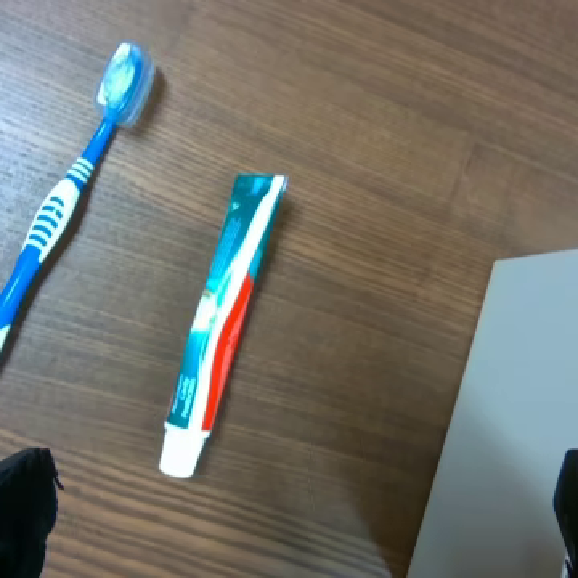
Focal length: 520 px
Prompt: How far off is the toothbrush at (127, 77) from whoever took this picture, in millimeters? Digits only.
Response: 227

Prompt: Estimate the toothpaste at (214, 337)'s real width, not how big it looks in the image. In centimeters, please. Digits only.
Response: 2.2

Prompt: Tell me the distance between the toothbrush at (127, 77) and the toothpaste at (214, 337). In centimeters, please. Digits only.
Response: 12.0

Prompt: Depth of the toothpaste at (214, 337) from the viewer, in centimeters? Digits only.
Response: 23.3

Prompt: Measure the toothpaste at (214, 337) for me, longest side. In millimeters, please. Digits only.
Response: 144

